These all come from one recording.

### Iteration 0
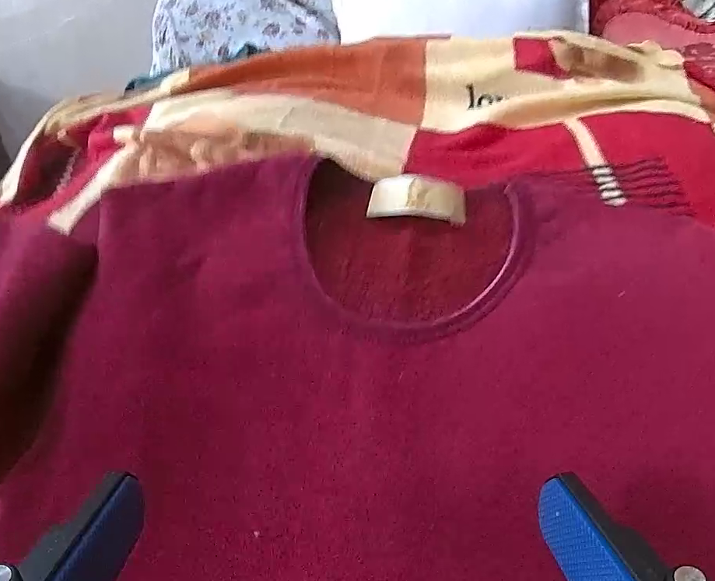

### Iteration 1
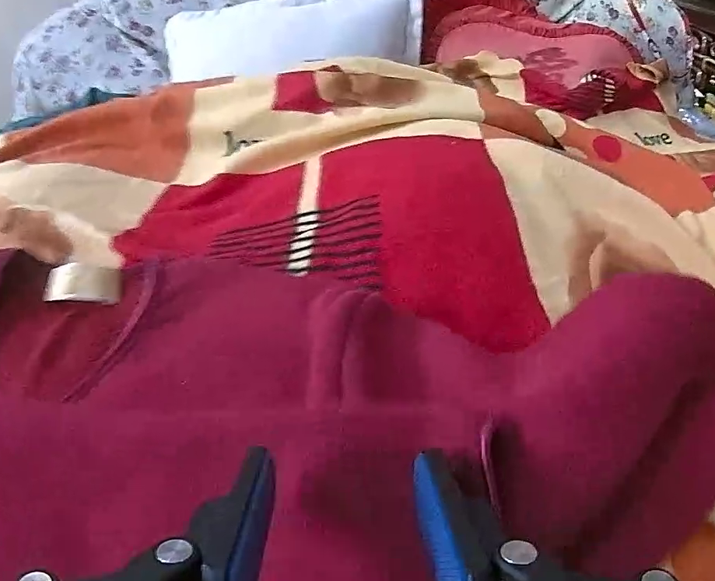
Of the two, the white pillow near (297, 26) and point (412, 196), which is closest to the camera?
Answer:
Point (412, 196).
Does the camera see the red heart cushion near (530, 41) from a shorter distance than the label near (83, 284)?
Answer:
No.
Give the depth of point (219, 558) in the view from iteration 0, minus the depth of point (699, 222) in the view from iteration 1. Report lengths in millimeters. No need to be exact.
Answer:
-178 millimeters.
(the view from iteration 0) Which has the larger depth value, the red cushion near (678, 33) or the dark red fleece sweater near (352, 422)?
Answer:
The red cushion.
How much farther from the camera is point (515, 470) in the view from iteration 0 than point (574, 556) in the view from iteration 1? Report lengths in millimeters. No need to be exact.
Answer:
26 millimeters.
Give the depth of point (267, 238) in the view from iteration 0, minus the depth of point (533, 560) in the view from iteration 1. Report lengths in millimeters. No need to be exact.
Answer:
146 millimeters.
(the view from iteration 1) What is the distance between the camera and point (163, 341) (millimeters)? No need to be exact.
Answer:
193 millimeters.
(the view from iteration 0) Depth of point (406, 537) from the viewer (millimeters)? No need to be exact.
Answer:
129 millimeters.
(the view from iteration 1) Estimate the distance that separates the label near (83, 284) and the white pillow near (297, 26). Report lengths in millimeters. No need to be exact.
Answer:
559 millimeters.
